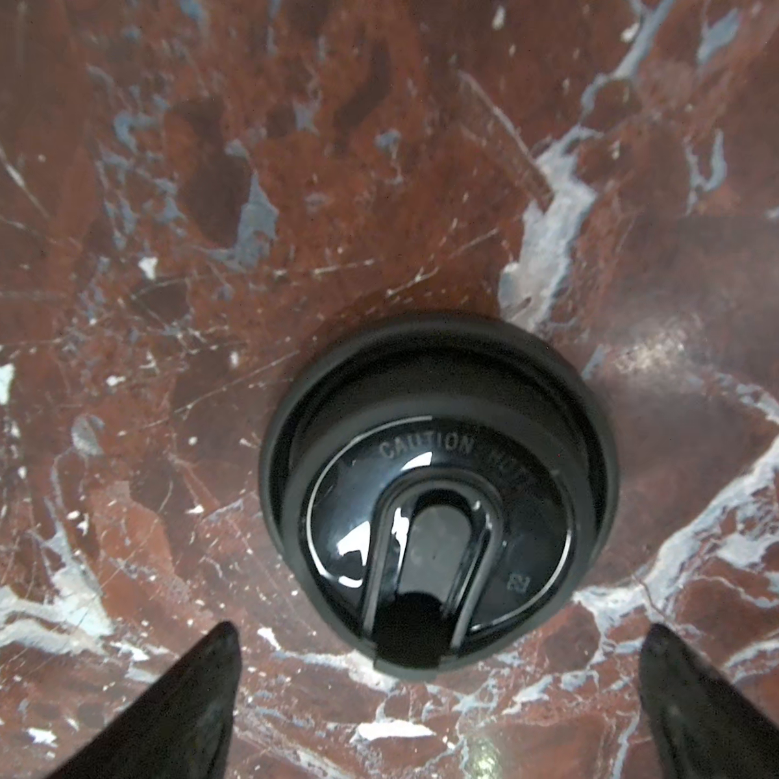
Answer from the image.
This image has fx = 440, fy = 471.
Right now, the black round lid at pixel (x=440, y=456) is 38 millimeters from the gripper tips.
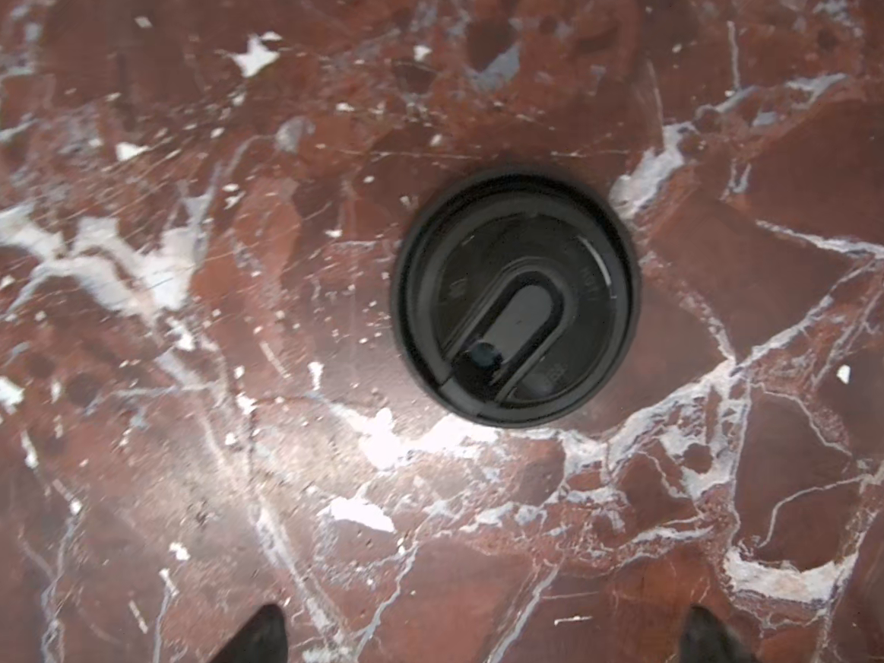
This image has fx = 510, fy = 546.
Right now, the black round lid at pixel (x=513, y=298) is 98 millimeters from the gripper tips.
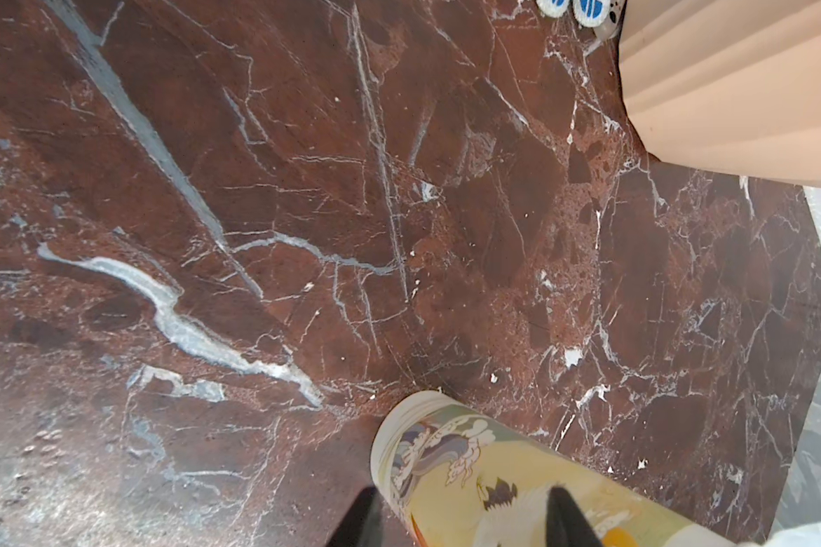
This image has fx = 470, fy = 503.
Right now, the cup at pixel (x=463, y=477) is 111 millimeters from the gripper tips.
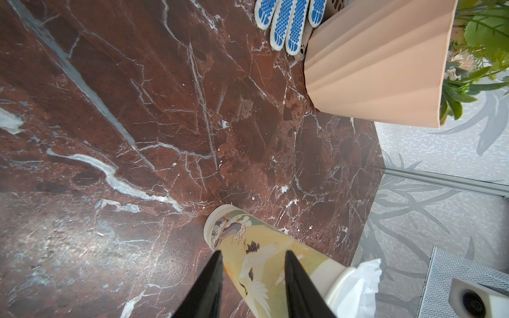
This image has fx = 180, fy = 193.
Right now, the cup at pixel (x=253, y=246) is 83 millimeters from the gripper tips.
